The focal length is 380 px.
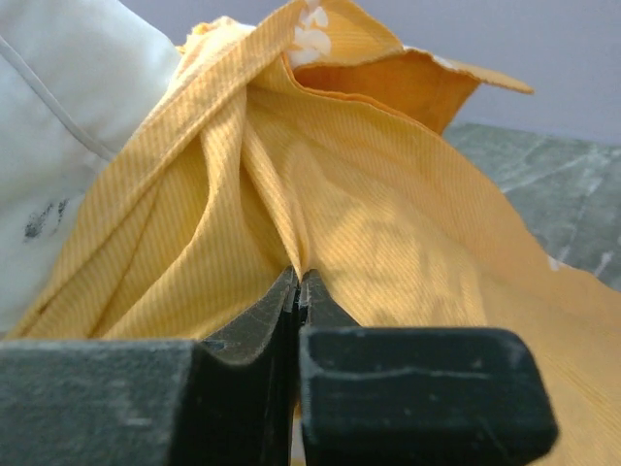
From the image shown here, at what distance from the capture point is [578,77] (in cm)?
46.7

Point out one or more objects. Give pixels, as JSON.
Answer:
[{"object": "pillowcase", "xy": [389, 215]}]

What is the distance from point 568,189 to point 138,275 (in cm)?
53.0

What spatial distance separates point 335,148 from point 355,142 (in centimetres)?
1.2

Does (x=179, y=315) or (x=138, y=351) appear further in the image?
(x=179, y=315)

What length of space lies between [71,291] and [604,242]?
0.515 meters

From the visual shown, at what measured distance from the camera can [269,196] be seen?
0.168 m

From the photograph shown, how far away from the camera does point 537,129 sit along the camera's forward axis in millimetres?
577

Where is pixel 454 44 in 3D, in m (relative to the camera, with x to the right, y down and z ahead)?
(0.203, -0.275, 0.561)

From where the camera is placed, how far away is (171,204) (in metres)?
0.170

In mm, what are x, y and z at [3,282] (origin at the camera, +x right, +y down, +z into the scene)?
(-134, 22, 160)

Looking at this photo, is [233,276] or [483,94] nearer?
[233,276]

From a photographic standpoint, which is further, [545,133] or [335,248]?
[545,133]

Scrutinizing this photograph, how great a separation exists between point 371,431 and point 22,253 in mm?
183

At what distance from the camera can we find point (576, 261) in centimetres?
43.9

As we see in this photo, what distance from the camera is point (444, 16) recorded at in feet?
1.753

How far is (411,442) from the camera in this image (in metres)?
0.039

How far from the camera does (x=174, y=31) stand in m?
0.613
